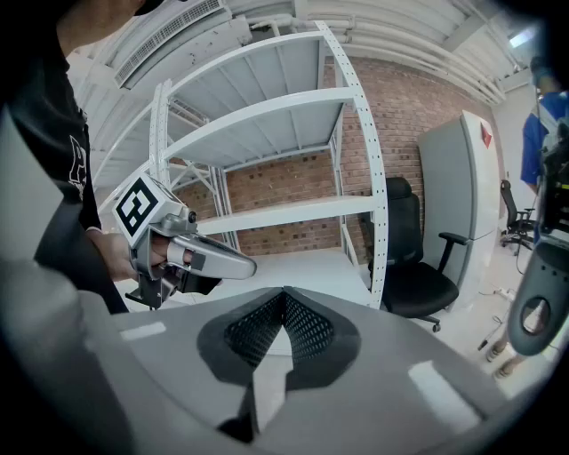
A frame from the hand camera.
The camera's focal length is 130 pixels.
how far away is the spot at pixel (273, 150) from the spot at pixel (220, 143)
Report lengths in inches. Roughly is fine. 18
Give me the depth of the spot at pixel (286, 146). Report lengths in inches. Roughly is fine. 36
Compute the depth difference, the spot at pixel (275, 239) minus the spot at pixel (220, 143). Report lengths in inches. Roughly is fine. 24
